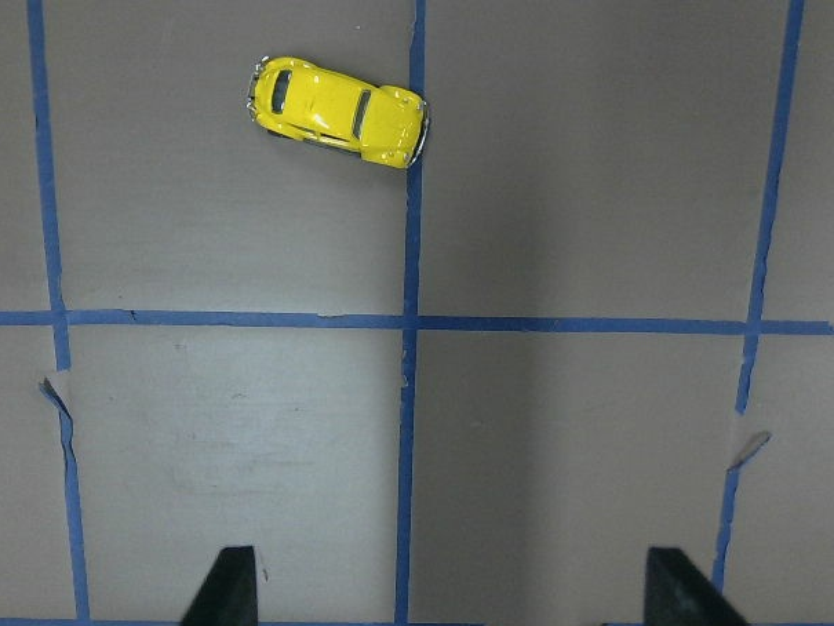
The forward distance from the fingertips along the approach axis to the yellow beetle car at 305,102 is 9.9 inches.
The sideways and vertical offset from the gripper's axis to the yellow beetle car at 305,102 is 2.7 inches to the left and 6.9 inches up.
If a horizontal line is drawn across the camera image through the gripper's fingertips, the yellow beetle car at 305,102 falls above it.
